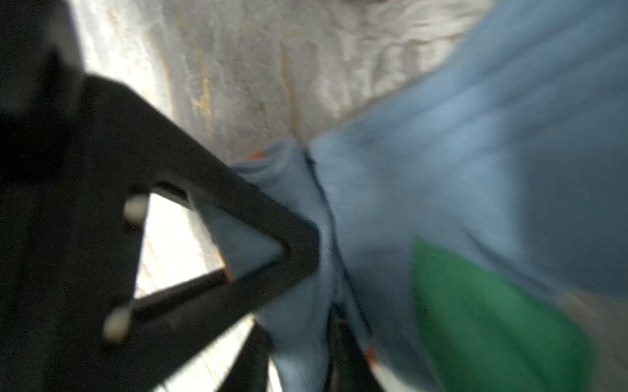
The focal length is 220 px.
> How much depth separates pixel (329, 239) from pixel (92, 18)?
Close to 1.2 inches.
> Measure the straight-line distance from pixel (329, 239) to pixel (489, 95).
It's about 2.8 inches.
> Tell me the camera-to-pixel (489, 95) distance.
Estimated at 2.9 inches.
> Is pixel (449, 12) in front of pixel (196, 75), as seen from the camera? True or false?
true
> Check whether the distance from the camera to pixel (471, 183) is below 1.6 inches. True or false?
false
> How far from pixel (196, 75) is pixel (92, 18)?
Somewhere around 3.3 inches.
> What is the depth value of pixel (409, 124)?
That's 3.3 inches.
